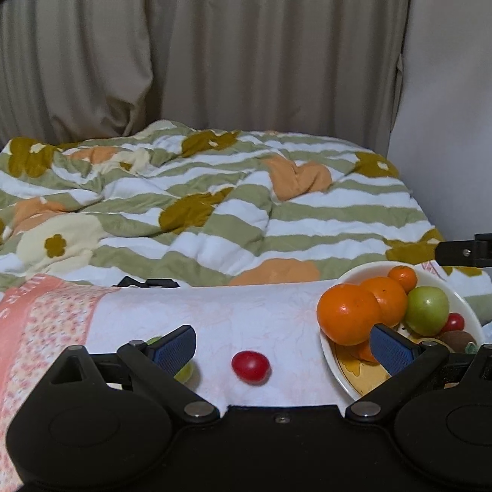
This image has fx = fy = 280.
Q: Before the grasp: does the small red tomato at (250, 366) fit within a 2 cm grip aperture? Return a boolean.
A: false
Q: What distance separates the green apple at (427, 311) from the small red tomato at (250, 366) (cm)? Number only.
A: 19.0
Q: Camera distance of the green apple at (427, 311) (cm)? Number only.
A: 27.3
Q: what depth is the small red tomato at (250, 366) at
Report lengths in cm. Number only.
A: 24.2
